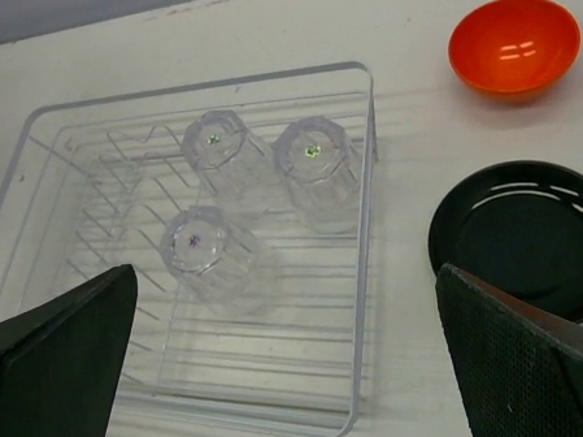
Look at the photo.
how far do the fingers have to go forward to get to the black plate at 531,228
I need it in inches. It's 7.0in.
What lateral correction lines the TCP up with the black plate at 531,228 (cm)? Close to 20.9cm to the right.
